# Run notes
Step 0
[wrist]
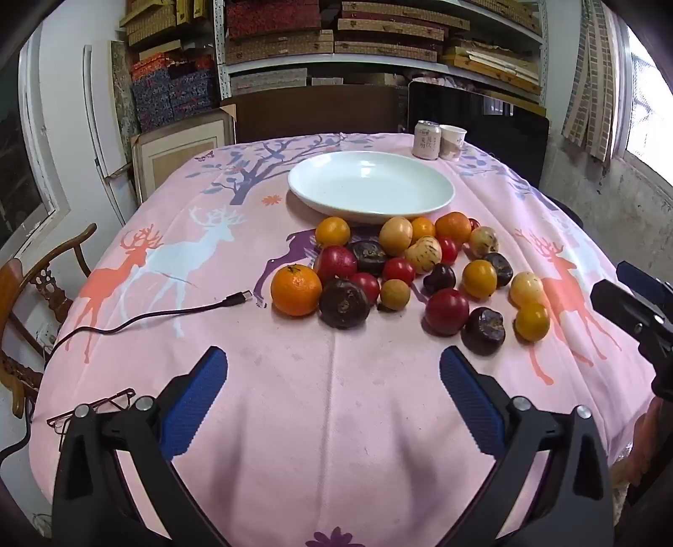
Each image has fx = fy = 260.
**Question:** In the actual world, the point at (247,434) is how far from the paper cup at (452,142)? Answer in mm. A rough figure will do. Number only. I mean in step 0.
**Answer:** 669

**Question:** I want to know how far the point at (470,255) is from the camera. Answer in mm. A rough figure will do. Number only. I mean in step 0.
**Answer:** 284

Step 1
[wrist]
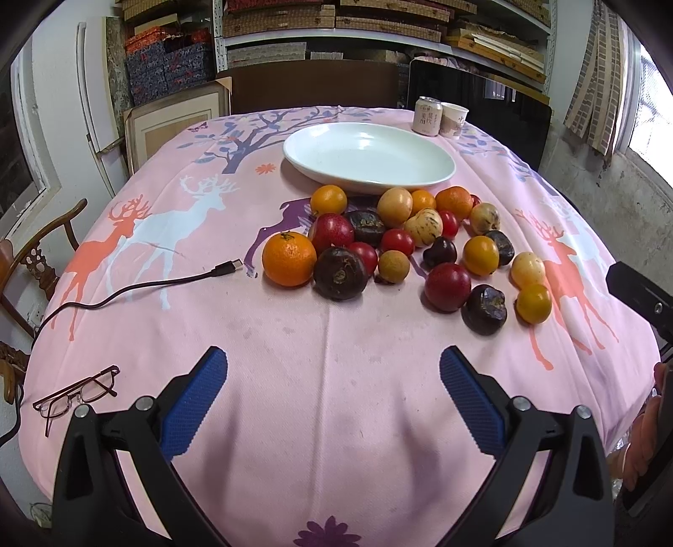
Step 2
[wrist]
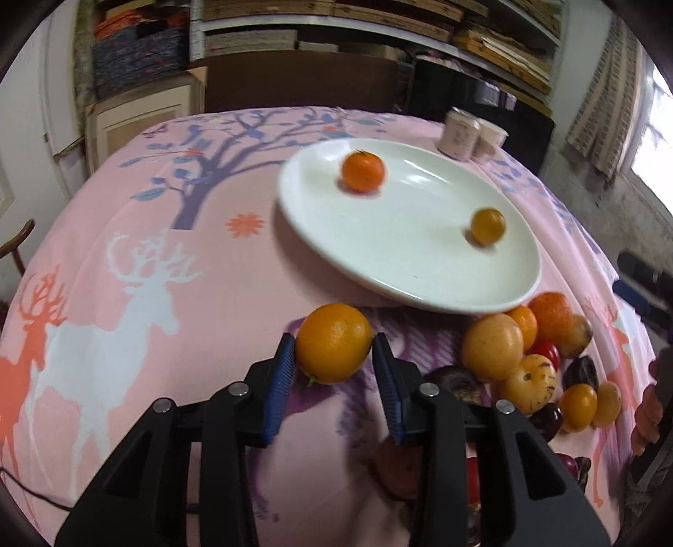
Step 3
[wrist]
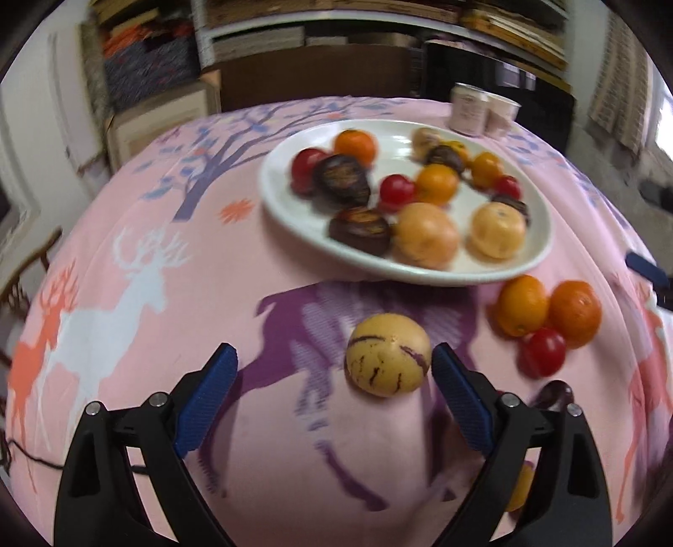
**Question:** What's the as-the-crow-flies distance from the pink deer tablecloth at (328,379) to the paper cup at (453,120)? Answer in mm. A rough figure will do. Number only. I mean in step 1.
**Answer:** 613

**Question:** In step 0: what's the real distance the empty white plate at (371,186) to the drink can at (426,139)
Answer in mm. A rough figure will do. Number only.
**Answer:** 251

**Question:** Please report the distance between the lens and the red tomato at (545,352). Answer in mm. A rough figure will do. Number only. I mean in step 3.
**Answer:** 102

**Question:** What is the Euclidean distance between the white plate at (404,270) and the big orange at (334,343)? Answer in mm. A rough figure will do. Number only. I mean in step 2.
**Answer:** 101

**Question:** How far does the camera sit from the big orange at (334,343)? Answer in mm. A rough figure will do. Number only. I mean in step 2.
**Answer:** 107

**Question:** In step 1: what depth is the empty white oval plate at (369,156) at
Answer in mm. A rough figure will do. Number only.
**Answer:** 383

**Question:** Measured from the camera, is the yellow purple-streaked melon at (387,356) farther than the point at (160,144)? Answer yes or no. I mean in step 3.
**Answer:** No.

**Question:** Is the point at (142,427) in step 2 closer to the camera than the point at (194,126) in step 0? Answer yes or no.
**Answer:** Yes.

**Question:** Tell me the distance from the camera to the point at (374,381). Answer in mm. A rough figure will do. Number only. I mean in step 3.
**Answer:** 104

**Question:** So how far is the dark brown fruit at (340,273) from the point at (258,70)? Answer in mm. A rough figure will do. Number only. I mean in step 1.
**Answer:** 1275

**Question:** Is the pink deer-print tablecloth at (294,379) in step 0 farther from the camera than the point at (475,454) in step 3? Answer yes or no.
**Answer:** Yes.

